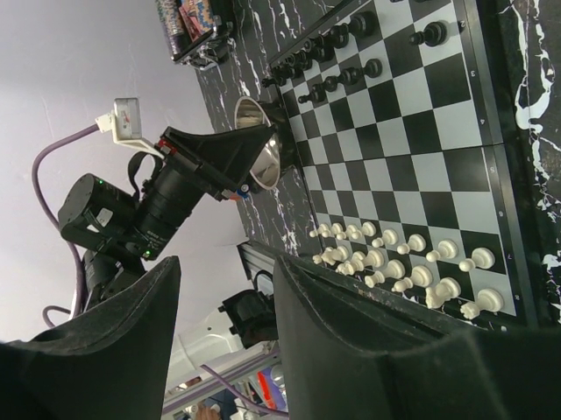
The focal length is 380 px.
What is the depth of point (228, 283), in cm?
97.0
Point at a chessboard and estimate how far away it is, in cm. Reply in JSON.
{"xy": [386, 80], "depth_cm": 31.2}
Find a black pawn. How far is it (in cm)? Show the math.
Pixel: (432, 37)
Edge pixels: (417, 45), (445, 27)
Apparent size = √((445 - 417)² + (45 - 27)²) = 33 px
True size ≈ 2.1 cm
Depth = focal length × true size / apparent size = 380 × 2.1 / 33 = 24.2 cm
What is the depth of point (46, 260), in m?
0.825
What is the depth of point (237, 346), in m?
0.616
